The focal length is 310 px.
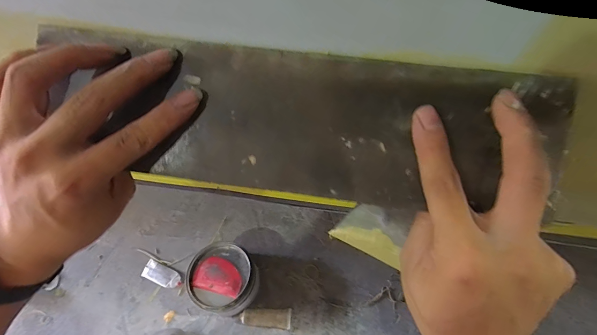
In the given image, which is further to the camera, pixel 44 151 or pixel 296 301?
pixel 296 301

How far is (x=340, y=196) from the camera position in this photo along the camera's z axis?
19.7 cm

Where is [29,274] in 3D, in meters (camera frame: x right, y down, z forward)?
(-0.184, 0.073, 0.211)

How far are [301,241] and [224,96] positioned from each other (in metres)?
0.67

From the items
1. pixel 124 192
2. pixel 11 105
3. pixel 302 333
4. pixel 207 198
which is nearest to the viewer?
pixel 11 105

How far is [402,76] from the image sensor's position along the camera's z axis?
7.40 inches

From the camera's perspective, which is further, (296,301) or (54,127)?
(296,301)

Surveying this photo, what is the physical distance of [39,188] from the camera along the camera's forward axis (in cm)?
17.3

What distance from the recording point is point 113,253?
0.86m

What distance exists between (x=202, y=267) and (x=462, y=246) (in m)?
0.66

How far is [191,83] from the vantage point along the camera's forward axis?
0.651 feet

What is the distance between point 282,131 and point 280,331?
66.1 centimetres

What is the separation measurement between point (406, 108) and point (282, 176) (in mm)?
88

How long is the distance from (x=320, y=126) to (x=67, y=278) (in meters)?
0.93

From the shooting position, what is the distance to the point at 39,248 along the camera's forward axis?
0.674 feet

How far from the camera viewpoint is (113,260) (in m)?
0.84

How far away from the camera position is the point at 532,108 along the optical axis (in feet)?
0.60

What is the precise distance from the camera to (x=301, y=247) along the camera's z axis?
0.81 m

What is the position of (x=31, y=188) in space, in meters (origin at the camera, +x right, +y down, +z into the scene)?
(-0.151, 0.012, 0.175)

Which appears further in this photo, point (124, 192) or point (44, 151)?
point (124, 192)

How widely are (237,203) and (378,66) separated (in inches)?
29.13

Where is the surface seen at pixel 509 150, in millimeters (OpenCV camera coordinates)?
(113, -9, 166)

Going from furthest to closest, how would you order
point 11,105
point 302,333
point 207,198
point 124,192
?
1. point 207,198
2. point 302,333
3. point 124,192
4. point 11,105
